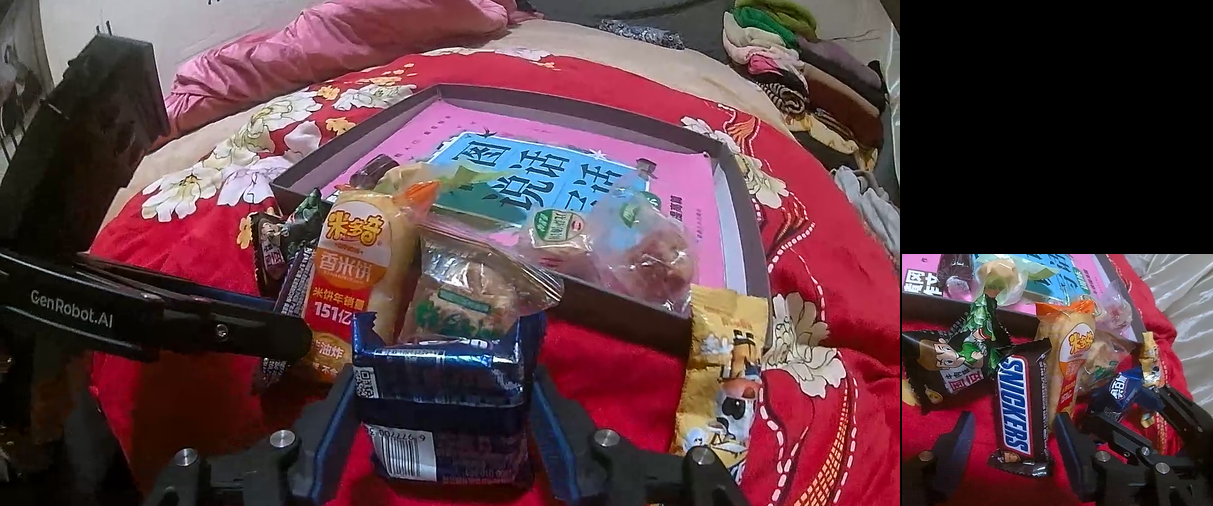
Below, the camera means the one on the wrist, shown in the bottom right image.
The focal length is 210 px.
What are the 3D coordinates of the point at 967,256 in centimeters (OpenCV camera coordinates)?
(-6.2, -9.0, 12.0)

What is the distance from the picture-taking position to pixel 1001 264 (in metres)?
0.130

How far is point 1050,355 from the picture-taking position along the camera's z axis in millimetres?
114

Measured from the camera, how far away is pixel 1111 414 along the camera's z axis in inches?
5.71

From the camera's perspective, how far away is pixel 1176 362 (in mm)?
431

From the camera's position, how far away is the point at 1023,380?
109 mm

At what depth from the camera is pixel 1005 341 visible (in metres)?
0.115

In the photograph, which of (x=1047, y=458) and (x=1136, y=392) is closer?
(x=1047, y=458)

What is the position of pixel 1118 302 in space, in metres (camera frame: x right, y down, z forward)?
(0.068, -0.080, 0.202)

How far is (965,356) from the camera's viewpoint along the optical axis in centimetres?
8.9

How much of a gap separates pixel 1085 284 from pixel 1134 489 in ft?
0.861

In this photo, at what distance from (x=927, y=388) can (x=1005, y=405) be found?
43mm

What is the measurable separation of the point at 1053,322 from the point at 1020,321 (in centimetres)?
2.8

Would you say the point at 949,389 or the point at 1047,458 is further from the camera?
the point at 1047,458

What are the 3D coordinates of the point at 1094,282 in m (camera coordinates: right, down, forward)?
(0.061, -0.146, 0.286)

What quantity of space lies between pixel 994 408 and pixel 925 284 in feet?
0.336

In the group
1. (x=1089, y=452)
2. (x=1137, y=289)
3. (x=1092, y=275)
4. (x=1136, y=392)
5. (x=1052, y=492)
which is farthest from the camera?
(x=1137, y=289)

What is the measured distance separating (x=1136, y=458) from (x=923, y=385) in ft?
0.457

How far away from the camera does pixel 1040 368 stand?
111 mm

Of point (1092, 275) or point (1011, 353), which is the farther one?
point (1092, 275)

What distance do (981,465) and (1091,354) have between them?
0.109 metres

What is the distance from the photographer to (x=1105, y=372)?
0.160 m

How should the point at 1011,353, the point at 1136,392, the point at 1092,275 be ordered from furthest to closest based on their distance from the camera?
the point at 1092,275
the point at 1136,392
the point at 1011,353
